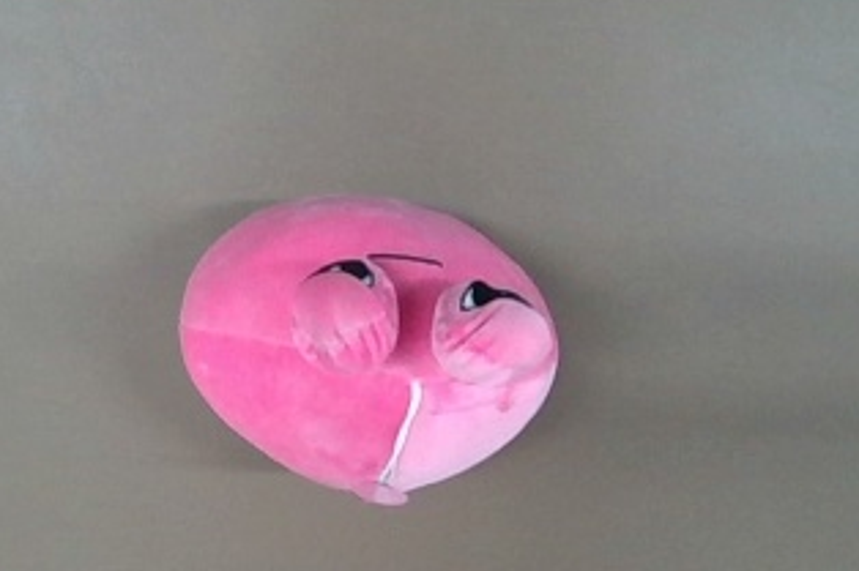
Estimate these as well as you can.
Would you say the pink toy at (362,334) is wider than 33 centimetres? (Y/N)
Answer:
N.
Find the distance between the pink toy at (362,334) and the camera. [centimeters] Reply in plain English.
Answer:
42.2 centimetres.
